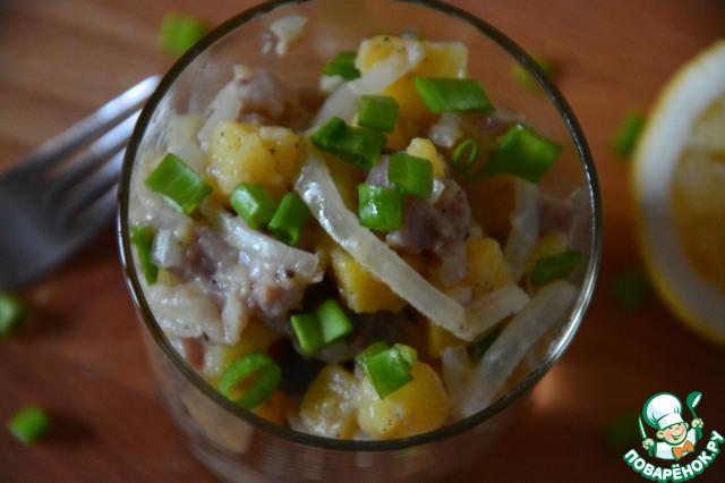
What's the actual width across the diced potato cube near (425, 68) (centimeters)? 1.4 centimeters
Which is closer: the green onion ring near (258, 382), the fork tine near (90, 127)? the green onion ring
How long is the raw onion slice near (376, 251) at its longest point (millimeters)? 39 millimeters
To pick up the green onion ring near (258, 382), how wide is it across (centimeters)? 1.1 centimeters
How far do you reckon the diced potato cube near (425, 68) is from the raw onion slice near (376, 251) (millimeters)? 40 millimeters
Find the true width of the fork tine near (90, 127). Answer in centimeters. 0.5 centimeters
